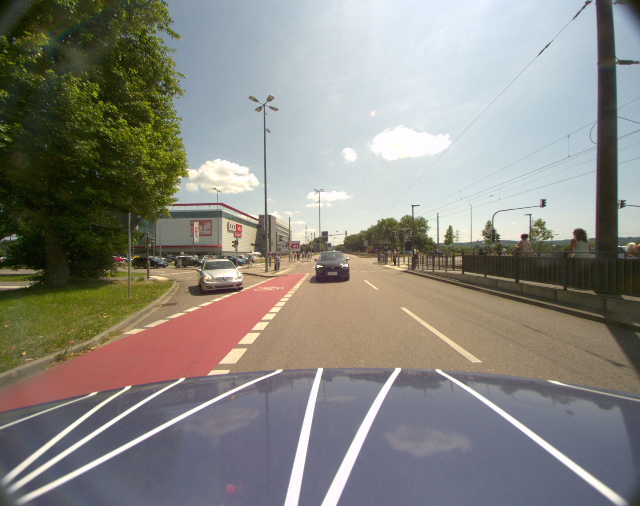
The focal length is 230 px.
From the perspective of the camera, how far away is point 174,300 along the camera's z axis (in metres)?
9.11

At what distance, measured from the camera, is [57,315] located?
19.4 ft

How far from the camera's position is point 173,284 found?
13395 millimetres

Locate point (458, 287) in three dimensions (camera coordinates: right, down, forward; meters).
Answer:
(5.60, 1.40, 9.25)

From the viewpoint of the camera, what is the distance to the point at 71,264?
36.2ft

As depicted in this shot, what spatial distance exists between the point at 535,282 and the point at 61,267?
18.5 metres

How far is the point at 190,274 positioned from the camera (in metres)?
22.9

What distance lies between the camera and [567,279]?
18.4 feet

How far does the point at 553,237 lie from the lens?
38.8 meters

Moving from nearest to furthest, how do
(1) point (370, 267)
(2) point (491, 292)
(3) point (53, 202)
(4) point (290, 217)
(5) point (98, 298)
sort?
(2) point (491, 292) < (5) point (98, 298) < (3) point (53, 202) < (1) point (370, 267) < (4) point (290, 217)

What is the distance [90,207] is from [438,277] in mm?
16913

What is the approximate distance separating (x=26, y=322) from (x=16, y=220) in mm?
26161

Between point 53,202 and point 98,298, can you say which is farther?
point 53,202

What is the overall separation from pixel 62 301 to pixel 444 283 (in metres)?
14.4

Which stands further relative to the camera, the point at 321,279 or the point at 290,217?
the point at 290,217

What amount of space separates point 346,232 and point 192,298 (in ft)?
152

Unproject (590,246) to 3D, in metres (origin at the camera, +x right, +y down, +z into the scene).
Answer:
(7.04, -0.16, 5.94)

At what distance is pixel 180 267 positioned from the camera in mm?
31053

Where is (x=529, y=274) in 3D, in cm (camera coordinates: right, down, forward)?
(612, 63, 667)

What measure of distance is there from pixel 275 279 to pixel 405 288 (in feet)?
27.7

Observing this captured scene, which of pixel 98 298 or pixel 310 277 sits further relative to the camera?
pixel 310 277

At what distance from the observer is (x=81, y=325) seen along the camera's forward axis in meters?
5.25

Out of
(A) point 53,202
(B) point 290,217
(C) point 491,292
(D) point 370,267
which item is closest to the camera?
(C) point 491,292
